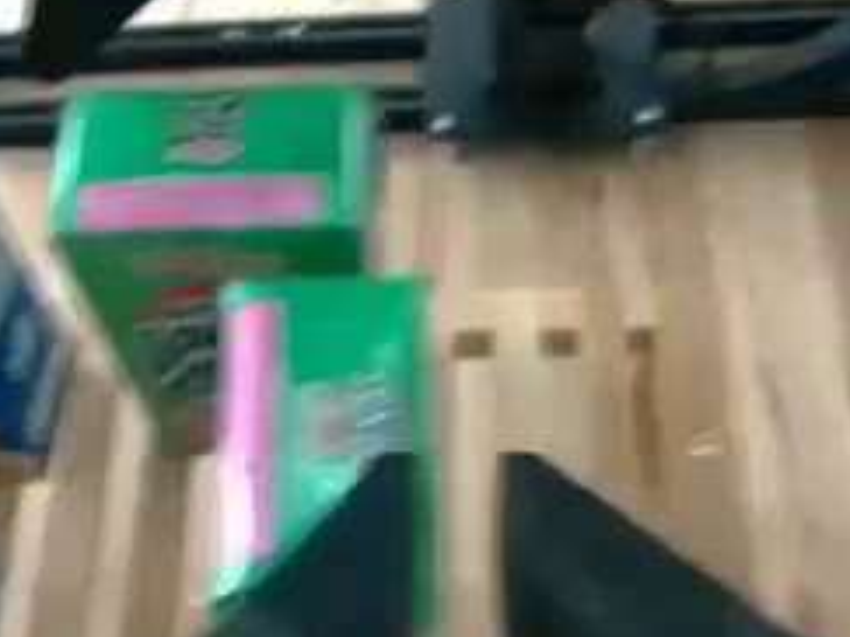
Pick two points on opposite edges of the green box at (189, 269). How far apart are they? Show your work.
Actual span ≈ 6.8 cm
Edges: (73, 273), (366, 263)
Span in the image = √((366 − 73)² + (273 − 263)²) = 293 px
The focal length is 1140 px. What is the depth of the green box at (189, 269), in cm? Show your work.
Distance = focal length × actual span / span in the image = 1140 × 6.8 / 293 = 26.5 cm
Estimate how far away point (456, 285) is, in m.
0.577
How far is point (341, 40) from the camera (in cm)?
65.2
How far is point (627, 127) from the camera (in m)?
0.602
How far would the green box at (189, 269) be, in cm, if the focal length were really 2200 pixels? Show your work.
Distance = focal length × actual span / span in the image = 2200 × 6.8 / 293 = 51.1 cm
